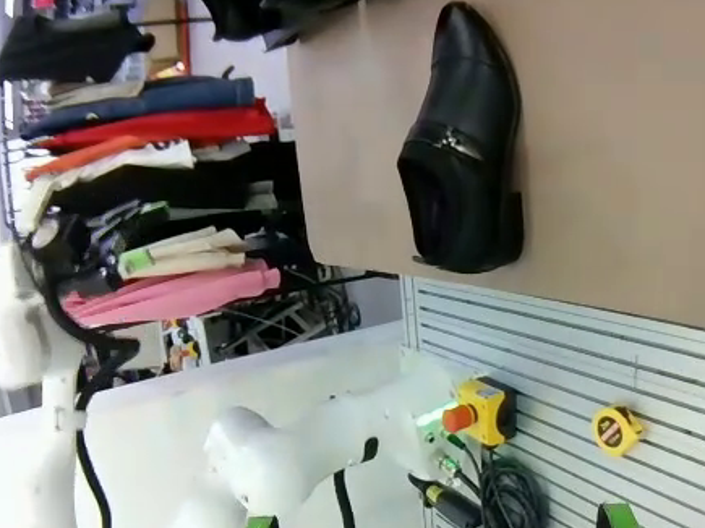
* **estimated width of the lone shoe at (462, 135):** 0.10 m
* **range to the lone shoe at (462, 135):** 0.51 m
